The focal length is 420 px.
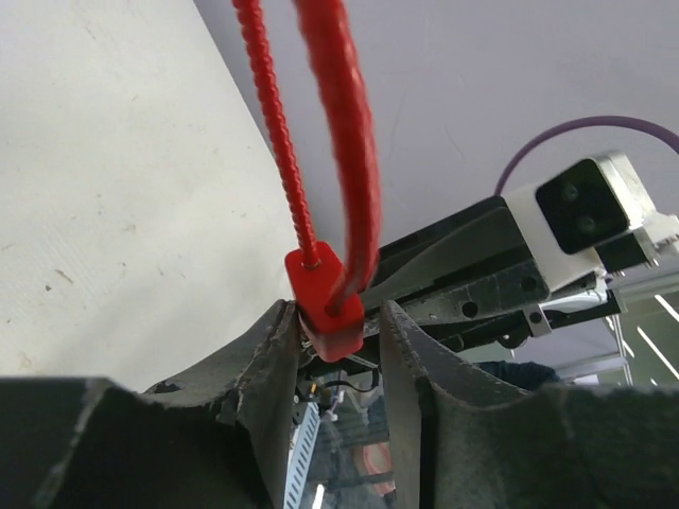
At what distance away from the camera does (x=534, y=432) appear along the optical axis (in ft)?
0.125

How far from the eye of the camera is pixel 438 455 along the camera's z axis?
0.062 metres

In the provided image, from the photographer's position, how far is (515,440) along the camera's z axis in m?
0.042

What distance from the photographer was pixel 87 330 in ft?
1.008

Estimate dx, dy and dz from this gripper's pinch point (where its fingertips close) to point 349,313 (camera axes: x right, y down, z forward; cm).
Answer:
(0.3, -0.1, -1.7)

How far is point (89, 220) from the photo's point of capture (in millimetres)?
339

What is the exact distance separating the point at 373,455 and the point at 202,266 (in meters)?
0.485

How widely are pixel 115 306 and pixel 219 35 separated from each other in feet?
1.763

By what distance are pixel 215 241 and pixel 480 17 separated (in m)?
0.527

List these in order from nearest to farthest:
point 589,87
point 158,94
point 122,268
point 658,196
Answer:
point 122,268, point 158,94, point 589,87, point 658,196

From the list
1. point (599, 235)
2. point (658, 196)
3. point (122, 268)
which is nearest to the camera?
point (599, 235)

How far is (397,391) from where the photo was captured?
0.350ft

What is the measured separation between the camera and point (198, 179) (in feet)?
1.655

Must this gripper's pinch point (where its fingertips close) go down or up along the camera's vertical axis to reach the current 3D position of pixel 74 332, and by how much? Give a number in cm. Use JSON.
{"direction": "down", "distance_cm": 3.5}

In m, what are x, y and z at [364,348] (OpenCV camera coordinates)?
(0.013, 0.047, 0.218)

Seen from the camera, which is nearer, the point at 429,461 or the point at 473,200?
the point at 429,461

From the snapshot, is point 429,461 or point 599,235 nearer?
point 429,461

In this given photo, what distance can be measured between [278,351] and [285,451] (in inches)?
1.44

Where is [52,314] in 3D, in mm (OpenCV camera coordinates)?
(-200, 39, 286)

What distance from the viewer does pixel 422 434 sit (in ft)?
0.233

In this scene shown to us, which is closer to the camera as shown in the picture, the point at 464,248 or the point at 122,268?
the point at 464,248

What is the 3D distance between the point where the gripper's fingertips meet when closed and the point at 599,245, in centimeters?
15.0

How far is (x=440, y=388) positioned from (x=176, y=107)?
1.745ft

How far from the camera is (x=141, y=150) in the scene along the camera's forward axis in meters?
0.427

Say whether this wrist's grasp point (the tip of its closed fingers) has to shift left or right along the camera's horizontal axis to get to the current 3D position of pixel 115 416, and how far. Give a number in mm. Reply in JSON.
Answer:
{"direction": "left", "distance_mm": 21}

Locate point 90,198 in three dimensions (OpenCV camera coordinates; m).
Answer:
(-0.210, -0.050, 0.347)

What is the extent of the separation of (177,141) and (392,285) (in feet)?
1.308
